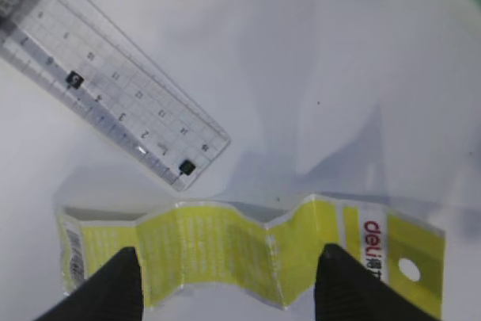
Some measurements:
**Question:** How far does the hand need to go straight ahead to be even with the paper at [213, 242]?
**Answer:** 3.0 cm.

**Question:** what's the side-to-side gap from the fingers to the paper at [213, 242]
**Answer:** 0.5 cm left.

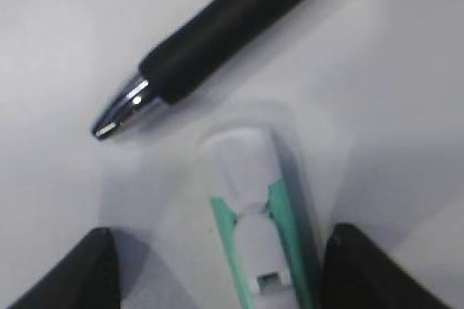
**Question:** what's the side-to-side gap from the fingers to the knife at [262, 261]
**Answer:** 0.9 cm right.

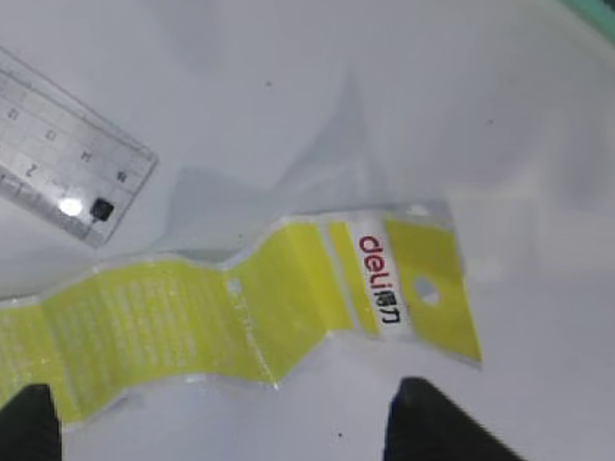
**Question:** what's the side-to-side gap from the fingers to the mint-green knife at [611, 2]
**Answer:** 9.1 cm right.

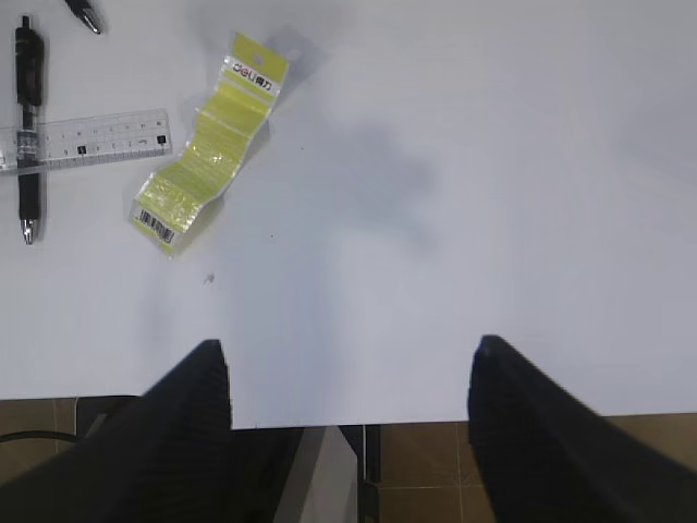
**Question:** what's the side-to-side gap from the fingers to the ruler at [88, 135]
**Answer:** 16.2 cm left.

